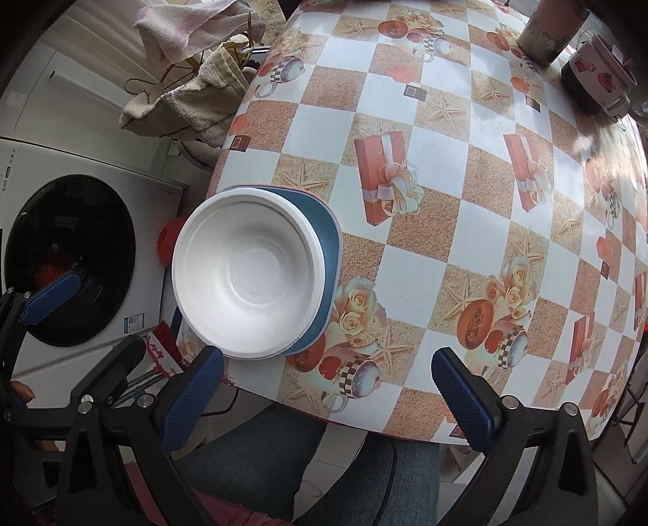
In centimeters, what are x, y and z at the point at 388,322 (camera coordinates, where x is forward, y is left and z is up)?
(23.1, -5.9, -4.4)

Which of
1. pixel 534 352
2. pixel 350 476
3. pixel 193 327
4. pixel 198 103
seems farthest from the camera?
pixel 198 103

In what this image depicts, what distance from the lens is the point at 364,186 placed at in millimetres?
227

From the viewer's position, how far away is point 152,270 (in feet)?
2.485

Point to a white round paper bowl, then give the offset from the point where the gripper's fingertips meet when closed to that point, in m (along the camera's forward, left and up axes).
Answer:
(247, 275), offset (0.091, 0.073, 0.037)

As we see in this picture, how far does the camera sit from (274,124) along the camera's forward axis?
0.232 m

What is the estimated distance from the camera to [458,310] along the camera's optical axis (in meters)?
0.219

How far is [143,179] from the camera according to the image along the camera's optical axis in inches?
23.52

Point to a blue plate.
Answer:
(326,251)

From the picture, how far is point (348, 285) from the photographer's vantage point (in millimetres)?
236

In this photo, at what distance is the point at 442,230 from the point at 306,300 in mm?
145

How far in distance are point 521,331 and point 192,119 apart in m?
0.570

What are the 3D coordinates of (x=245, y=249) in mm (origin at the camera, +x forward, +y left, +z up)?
(217, 74, 25)

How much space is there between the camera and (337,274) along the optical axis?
0.196 meters

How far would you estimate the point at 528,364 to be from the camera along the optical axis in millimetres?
207

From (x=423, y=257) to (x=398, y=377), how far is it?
0.401ft

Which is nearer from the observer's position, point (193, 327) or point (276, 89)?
point (193, 327)

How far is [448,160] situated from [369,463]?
383 millimetres

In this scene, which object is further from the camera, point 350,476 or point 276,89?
point 350,476
